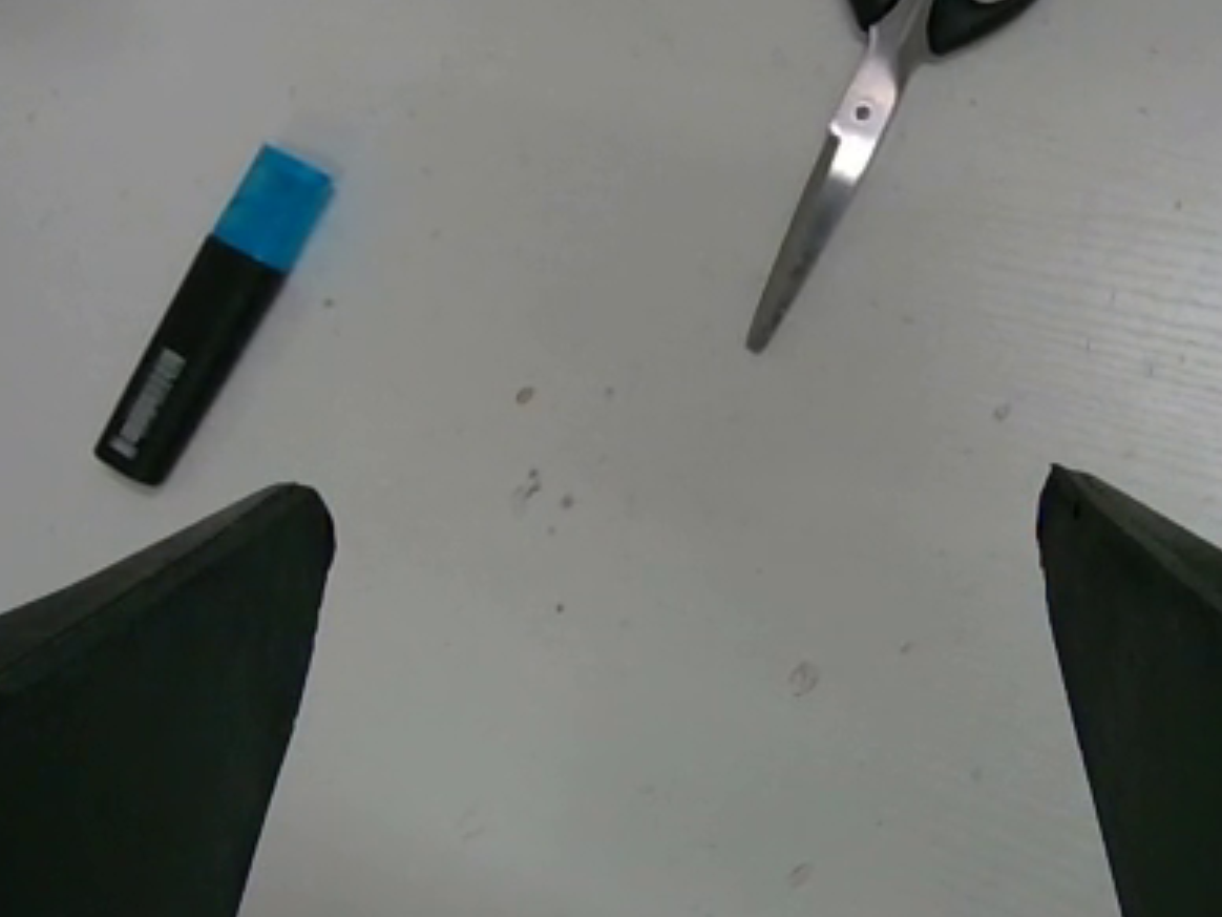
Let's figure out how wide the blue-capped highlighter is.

around 2.5 cm

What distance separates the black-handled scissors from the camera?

around 34.7 cm

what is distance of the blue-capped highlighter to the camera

around 36.0 cm

